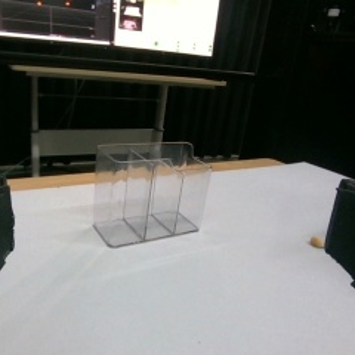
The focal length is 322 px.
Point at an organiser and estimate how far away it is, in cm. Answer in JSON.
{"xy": [151, 194], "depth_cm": 35.4}
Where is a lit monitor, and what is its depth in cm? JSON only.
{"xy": [98, 23], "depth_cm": 162.4}
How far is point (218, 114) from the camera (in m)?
2.75
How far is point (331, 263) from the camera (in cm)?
37.1
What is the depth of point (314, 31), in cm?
143.0
